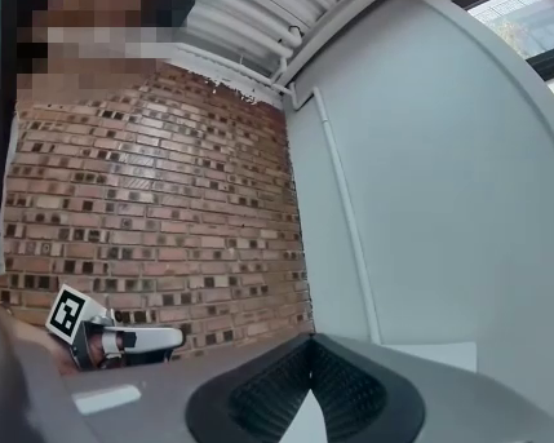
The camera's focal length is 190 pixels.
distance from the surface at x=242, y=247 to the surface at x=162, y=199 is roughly 17.0 inches
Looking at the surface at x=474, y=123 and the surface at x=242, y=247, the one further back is the surface at x=242, y=247.
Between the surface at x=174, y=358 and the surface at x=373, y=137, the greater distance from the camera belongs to the surface at x=373, y=137.
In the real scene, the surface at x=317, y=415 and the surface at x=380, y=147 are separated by 40.4 inches, point to point.
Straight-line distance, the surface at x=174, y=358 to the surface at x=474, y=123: 57.5 inches.
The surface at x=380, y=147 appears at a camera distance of 32.2 inches.
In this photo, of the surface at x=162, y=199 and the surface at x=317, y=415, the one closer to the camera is the surface at x=317, y=415.
